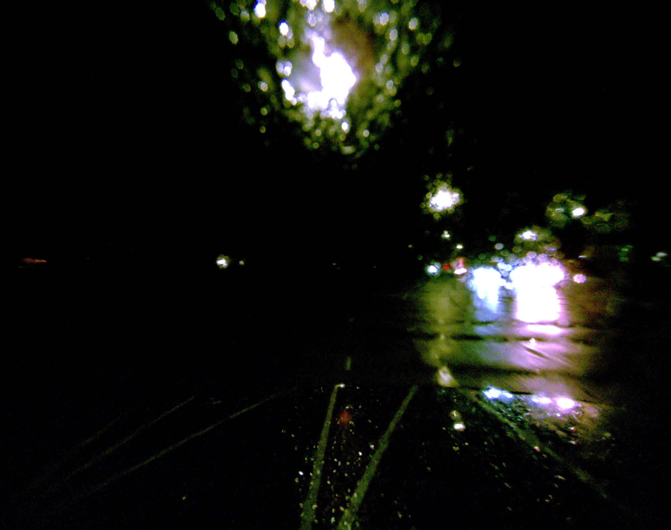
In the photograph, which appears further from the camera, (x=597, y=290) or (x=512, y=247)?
(x=512, y=247)

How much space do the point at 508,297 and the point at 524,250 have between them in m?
72.5

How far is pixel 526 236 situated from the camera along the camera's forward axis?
2655 inches

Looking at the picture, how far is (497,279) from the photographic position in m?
28.0

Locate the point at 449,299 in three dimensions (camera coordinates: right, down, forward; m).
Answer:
(5.49, 1.52, 11.44)

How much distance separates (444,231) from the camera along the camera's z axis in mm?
35107

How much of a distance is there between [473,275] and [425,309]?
122 feet

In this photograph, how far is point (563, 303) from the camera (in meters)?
9.80

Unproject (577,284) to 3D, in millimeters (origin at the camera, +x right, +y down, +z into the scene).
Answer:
(19865, 1352, 19445)

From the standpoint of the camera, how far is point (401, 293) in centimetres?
1374

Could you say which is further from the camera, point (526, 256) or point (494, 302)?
point (526, 256)

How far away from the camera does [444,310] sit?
28.5ft

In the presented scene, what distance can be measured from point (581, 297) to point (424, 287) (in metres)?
8.07

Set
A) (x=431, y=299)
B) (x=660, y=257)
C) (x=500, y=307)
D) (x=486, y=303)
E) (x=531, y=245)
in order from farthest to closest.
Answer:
1. (x=531, y=245)
2. (x=660, y=257)
3. (x=431, y=299)
4. (x=486, y=303)
5. (x=500, y=307)

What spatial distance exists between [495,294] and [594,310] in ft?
15.2

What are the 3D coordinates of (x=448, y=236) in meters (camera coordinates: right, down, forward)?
(17.38, -4.78, 36.66)

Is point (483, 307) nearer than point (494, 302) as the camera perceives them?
Yes

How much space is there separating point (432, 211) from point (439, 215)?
1.13 metres

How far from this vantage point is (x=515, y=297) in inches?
463

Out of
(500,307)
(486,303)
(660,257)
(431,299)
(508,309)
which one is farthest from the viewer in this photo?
(660,257)

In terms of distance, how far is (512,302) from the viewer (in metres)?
9.99

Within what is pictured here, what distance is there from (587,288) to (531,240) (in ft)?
208

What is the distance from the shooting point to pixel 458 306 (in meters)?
9.36
